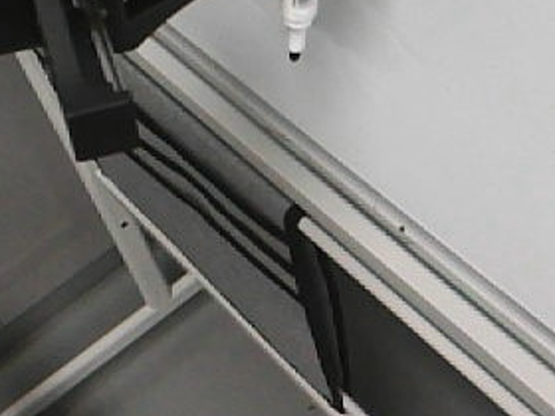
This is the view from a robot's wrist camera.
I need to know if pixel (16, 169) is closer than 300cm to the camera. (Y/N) Y
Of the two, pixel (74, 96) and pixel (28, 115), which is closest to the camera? pixel (74, 96)
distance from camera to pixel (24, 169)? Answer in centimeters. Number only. 123.9
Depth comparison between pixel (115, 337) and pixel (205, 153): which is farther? pixel (115, 337)
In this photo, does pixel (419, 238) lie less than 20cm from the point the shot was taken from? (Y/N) N
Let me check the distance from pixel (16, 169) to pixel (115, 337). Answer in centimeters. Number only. 30.0
